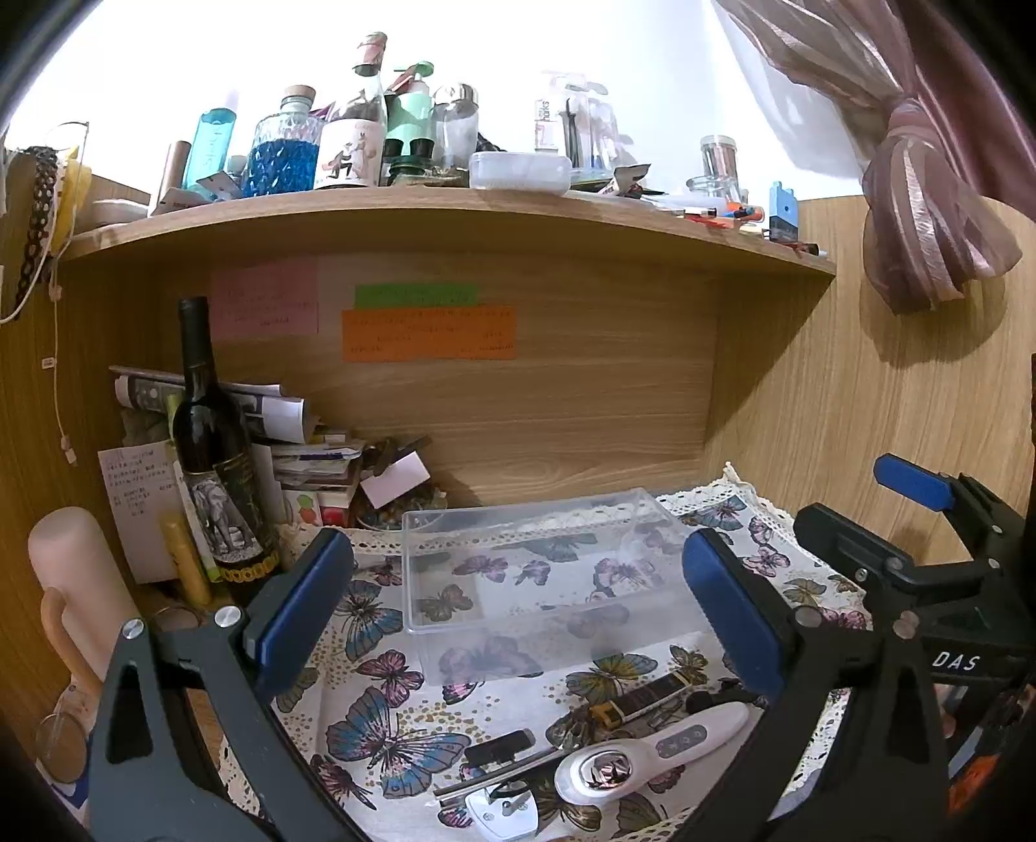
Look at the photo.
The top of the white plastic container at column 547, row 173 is 0.354 m above the table.
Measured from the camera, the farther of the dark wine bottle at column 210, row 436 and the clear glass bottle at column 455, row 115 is the clear glass bottle.
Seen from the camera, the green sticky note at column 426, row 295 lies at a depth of 0.436 m.
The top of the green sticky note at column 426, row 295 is 0.268 m above the table.
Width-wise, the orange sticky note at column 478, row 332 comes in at 0.059 m.
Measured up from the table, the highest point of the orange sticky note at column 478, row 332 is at 0.234 m.
